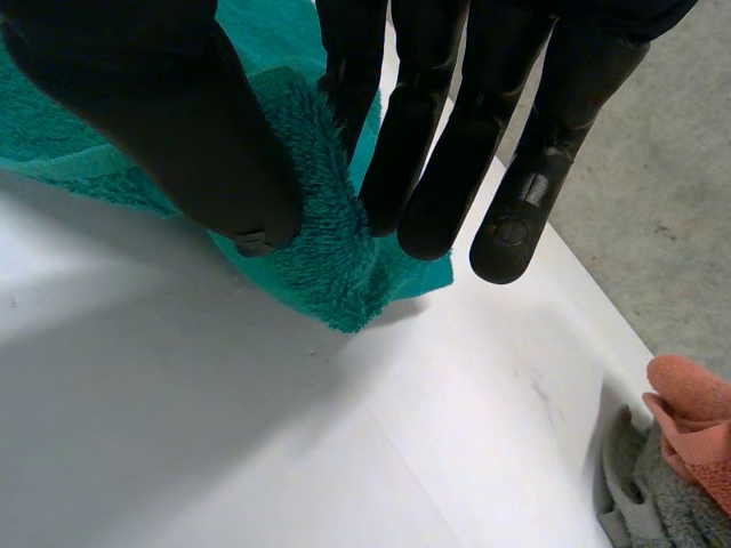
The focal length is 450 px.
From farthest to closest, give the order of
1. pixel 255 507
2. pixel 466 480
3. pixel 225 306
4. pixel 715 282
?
pixel 715 282 → pixel 466 480 → pixel 225 306 → pixel 255 507

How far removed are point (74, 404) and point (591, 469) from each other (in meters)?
0.313

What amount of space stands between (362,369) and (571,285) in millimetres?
413

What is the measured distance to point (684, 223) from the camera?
0.572 metres

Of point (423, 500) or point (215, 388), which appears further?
point (423, 500)

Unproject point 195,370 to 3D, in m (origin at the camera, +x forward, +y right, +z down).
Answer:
(0.160, -0.059, 0.036)

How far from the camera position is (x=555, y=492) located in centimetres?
26.4

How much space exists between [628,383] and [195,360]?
46.6 centimetres

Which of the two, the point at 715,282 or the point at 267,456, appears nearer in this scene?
the point at 267,456

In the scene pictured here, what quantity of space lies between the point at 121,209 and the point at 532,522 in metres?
0.250

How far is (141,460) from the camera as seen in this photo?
0.133 meters

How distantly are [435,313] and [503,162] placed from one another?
0.454 meters

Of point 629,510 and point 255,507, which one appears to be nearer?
point 255,507

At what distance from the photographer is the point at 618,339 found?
1.789 ft

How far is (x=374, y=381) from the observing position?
0.711 ft

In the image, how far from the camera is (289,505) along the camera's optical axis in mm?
154

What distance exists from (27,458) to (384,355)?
0.153 m

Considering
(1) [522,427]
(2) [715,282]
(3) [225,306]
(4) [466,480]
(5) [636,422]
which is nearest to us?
(3) [225,306]

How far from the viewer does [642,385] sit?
0.496 meters

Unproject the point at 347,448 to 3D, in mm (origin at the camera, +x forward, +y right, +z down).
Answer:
(184, -6, 73)

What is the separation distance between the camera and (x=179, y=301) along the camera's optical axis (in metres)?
0.173

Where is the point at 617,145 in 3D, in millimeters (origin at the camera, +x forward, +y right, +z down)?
(591, 339, -165)

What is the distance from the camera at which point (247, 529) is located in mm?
140
